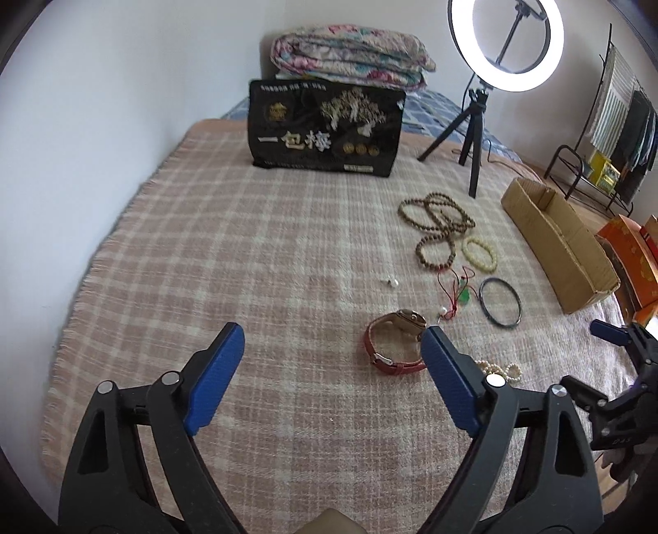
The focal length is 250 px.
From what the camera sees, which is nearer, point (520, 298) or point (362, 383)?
point (362, 383)

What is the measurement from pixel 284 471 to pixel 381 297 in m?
0.186

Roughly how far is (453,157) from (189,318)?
0.596 m

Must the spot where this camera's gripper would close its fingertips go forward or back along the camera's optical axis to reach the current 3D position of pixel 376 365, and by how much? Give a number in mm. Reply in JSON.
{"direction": "forward", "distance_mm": 71}

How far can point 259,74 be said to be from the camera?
86.5 cm

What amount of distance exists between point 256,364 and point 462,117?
495 mm

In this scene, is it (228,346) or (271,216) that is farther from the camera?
(271,216)

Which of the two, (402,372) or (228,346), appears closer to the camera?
(228,346)

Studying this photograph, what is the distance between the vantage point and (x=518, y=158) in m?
0.663

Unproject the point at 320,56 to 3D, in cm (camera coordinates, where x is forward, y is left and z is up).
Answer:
(83.7, 4.0, 87.5)

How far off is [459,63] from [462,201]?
1545mm

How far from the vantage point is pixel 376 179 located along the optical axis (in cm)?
39.3

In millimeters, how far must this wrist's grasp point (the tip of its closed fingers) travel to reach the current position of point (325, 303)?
108

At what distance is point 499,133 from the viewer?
1467mm

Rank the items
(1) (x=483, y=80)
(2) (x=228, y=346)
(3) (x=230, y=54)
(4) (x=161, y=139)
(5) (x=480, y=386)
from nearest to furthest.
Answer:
(5) (x=480, y=386)
(2) (x=228, y=346)
(1) (x=483, y=80)
(4) (x=161, y=139)
(3) (x=230, y=54)

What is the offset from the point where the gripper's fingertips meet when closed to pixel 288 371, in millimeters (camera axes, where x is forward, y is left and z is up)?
(63, 34, -59)

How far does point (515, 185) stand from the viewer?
341 millimetres

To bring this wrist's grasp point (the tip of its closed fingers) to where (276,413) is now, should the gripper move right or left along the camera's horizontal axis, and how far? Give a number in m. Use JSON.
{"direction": "left", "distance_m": 0.042}

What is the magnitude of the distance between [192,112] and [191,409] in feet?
2.043

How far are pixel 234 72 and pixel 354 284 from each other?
0.799 m

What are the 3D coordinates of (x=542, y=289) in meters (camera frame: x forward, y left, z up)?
(0.269, -0.310, -0.045)

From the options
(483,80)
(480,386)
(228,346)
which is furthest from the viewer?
(483,80)

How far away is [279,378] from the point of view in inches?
7.45

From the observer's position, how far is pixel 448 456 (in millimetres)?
148

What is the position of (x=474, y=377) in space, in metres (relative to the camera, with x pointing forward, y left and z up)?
(0.068, -0.048, -0.040)

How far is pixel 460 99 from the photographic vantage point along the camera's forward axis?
4.372 ft

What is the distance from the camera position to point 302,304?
0.773 feet
